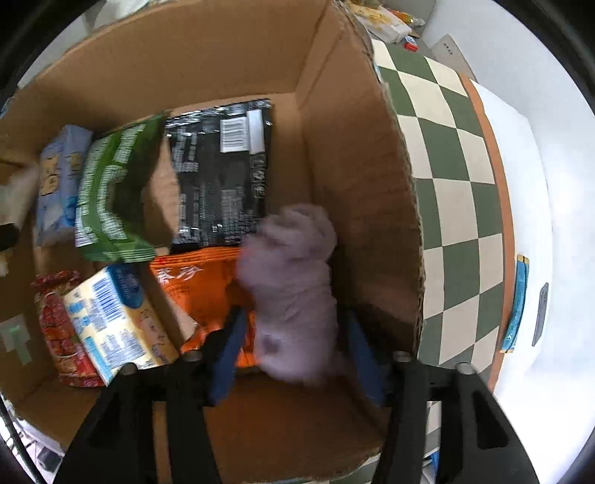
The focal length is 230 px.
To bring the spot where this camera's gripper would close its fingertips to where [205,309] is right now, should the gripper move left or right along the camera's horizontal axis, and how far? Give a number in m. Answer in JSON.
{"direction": "left", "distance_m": 0.053}

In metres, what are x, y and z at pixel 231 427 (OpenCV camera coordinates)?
(-0.041, 0.109, 0.108)

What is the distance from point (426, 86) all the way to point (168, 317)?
0.395m

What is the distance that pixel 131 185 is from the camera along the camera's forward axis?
0.432 feet

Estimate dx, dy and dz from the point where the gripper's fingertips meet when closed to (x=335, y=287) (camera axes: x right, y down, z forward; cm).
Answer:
(2.7, -1.2, 3.1)

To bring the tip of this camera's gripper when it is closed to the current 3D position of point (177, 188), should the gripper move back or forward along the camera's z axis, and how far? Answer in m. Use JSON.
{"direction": "forward", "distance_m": 0.029}

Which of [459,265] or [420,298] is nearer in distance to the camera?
[420,298]

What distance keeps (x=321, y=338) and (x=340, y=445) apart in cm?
6.5

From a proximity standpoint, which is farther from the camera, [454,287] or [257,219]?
[454,287]

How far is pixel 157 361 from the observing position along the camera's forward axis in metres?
0.126

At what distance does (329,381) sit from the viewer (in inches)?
5.95

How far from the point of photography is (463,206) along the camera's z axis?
8.75 inches

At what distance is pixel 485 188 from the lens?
0.761 ft

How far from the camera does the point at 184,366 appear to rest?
68 mm

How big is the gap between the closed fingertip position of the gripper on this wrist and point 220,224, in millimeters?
75

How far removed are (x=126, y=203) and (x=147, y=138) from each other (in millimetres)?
54

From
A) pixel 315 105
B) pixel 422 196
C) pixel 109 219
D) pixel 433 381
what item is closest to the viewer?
pixel 433 381

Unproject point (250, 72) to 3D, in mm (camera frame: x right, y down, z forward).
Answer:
(-35, -137, 132)

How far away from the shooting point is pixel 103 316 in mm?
112

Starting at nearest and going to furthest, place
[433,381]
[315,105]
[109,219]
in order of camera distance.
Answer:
[433,381], [109,219], [315,105]

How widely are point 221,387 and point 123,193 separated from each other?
14.0 cm

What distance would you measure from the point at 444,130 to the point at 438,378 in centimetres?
28.5

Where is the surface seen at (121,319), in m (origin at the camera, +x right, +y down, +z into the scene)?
(-0.118, 0.045, 0.117)

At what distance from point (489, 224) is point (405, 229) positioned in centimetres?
27.7

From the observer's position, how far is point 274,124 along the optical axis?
0.552ft

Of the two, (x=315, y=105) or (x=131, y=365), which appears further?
(x=315, y=105)

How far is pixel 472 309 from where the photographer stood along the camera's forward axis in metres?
0.233
